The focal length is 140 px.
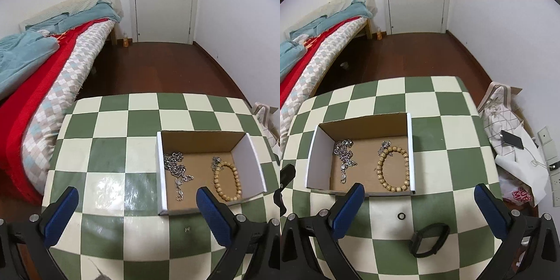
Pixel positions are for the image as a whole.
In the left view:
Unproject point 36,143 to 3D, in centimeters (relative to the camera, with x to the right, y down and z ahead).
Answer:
(-24.9, 0.4, 28.0)

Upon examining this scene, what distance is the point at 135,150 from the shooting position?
27.7 cm

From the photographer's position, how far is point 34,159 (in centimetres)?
26.5

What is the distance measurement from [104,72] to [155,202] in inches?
52.23

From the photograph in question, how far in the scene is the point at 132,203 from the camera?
220 millimetres

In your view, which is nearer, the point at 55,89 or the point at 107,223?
the point at 107,223

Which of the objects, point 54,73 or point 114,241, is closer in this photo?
point 114,241

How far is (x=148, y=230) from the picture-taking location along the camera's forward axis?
194mm

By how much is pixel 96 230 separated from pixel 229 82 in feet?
4.976

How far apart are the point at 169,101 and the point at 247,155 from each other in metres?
0.226

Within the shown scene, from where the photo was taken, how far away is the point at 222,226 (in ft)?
0.210

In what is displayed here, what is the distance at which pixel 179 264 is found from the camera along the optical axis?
157 mm

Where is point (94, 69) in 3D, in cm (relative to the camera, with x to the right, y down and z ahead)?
(-44.5, -70.3, 124.6)

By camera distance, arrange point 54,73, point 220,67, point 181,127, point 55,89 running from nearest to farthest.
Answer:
point 181,127, point 55,89, point 54,73, point 220,67

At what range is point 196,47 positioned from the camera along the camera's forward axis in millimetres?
1693

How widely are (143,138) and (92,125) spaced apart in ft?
0.394

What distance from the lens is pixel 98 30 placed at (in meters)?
0.842
